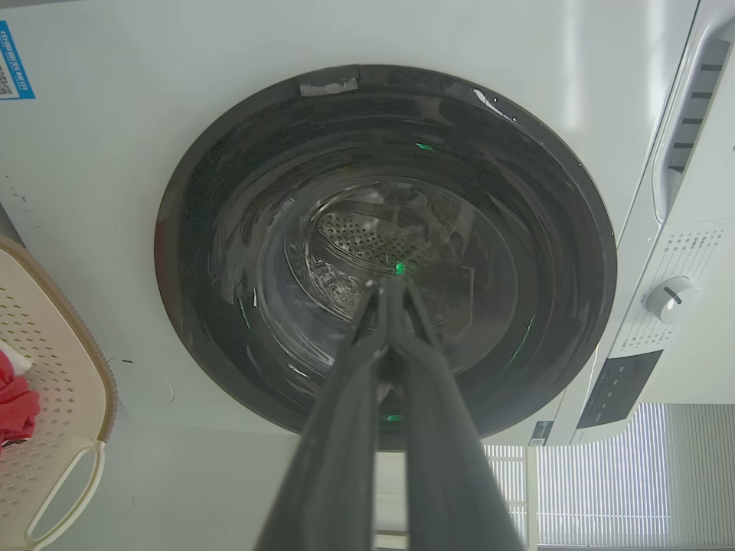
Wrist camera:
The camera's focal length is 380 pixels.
Estimate the camera's range to the point at column 614, row 276. (in m) Leave out the unit.
=> 0.366
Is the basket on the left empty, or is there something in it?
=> Something is in it
Of the point at column 612, row 56 and the point at column 315, row 300, which one is farther from the camera?
=> point at column 315, row 300
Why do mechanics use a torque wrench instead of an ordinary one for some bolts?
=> A torque wrench lets them tighten a bolt to a specified torque, so it is neither too loose nor too tight.
Does the point at column 171, row 68 appear deeper in the image than the basket located at column 63, row 360? (Y/N)
=> N
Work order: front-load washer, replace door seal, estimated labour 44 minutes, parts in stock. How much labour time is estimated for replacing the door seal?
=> 44 minutes
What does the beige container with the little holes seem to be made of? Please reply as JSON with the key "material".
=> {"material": "plastic"}
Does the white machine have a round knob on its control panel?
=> Yes, there is a round white knob on the control panel.
Measure the straight-line distance from the point at column 135, row 379 to the basket located at column 63, row 360. (in m) Leave out the unit.
=> 0.167
